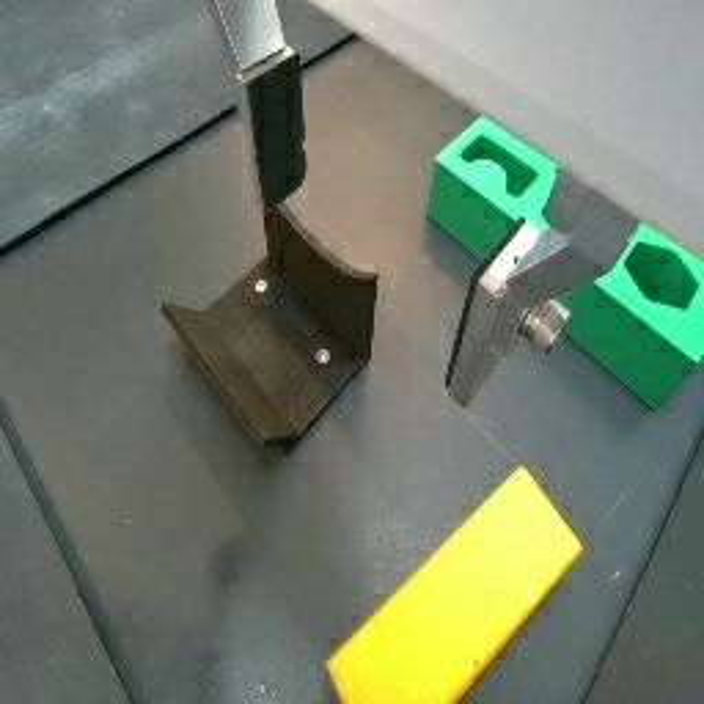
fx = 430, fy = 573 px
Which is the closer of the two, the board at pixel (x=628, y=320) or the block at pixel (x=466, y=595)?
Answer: the block
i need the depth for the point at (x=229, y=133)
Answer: 47.1 centimetres
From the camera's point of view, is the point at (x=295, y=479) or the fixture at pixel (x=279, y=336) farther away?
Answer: the fixture at pixel (x=279, y=336)
